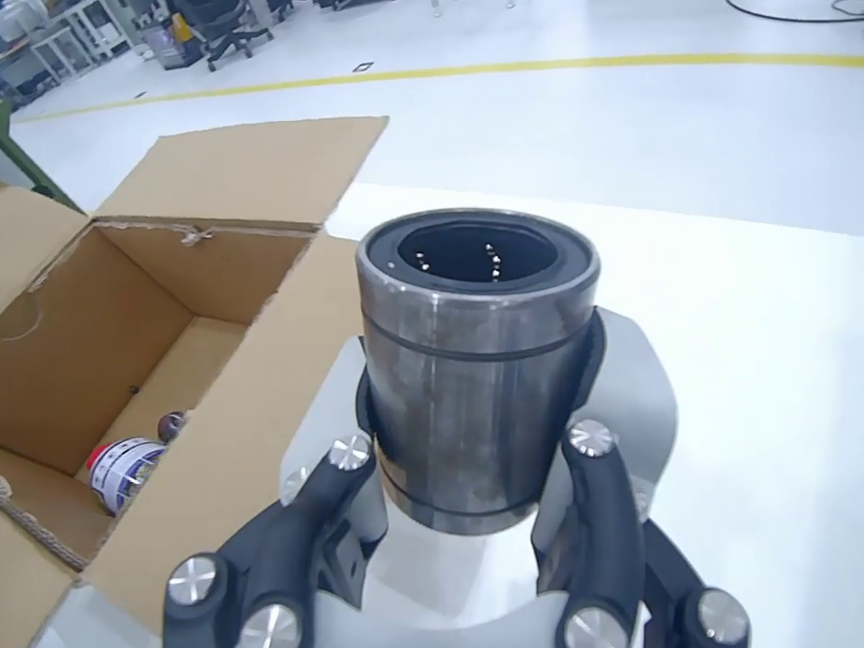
**State whether the box at <45, 330> lies to the right or left of the metal cylinder as seen in the image.**
Left.

**If the robot picked up the box at <45, 330> and set it down at the metal cylinder, would the object move farther from the camera or closer to the camera?**
Closer.

